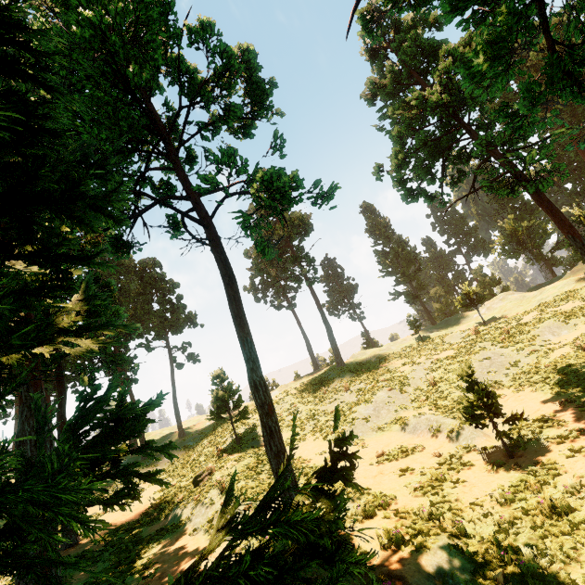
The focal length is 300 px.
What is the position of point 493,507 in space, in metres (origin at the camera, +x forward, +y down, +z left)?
(8.85, 6.45, -6.03)

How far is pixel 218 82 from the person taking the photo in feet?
30.9

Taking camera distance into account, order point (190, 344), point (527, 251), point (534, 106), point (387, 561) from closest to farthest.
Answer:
point (534, 106), point (387, 561), point (190, 344), point (527, 251)

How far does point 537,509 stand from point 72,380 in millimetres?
44620

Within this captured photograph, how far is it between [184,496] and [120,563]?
14.0ft

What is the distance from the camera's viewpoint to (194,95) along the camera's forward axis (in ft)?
31.4

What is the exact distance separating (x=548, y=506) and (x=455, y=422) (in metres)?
6.92

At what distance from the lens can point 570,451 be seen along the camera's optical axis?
32.4 feet

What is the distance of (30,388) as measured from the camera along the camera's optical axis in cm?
992

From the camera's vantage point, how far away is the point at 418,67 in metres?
18.1

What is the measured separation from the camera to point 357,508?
10368 mm

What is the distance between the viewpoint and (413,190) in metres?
18.0

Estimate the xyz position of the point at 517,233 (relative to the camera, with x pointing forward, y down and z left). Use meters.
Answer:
(47.22, -9.47, -35.98)

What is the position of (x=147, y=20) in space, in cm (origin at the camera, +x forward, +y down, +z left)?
(682, -622, 331)

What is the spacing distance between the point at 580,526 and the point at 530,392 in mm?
10542

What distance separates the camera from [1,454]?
108cm

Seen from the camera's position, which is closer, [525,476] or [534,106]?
[534,106]

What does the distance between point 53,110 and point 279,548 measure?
37.5 feet

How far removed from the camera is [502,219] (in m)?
66.1

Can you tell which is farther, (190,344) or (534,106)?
(190,344)

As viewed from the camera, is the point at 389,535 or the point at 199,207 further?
the point at 199,207

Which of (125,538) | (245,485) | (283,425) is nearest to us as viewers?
(245,485)

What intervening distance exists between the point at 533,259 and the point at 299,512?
2292 inches
